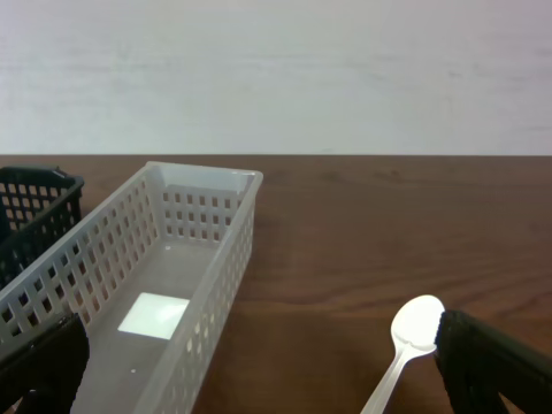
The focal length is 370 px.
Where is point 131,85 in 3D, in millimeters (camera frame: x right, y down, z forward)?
(-218, -183, 549)

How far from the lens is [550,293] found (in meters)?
0.357

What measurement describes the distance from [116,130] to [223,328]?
0.418 m

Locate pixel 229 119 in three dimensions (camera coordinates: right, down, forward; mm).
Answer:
(-74, -139, 588)

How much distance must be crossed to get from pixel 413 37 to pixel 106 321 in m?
0.522

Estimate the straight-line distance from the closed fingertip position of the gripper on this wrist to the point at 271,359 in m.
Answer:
0.209

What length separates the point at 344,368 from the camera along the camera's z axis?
0.926ft

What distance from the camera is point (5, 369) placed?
0.065 m

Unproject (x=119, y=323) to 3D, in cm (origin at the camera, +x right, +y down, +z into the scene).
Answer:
(-13.3, 9.9, 30.7)

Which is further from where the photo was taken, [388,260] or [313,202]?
[313,202]

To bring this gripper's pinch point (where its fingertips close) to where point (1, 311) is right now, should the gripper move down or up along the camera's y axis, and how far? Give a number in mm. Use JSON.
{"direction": "down", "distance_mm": 27}

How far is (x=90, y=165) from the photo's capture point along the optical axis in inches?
22.86

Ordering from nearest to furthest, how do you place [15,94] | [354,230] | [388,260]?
[388,260]
[354,230]
[15,94]

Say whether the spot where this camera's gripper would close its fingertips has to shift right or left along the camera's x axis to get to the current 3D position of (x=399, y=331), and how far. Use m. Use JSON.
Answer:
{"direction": "right", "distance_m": 0.105}

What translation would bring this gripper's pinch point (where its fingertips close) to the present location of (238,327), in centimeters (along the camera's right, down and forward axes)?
(-2.6, 6.6, 21.7)

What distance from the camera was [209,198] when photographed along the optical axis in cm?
36.5

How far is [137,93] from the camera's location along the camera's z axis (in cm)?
55.7

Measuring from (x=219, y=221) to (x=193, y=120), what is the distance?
0.877 ft

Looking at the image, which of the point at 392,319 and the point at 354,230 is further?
the point at 354,230

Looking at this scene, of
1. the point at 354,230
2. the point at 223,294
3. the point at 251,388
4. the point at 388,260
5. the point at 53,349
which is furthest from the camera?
the point at 354,230

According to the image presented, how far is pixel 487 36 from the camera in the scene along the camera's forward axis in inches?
20.96

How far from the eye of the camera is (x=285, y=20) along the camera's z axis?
50.3cm

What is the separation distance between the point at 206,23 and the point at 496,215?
1.481 feet

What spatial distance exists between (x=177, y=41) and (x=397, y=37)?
30.7cm

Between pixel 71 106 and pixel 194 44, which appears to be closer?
pixel 194 44

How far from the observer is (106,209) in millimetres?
306

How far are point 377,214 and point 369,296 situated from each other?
150 millimetres
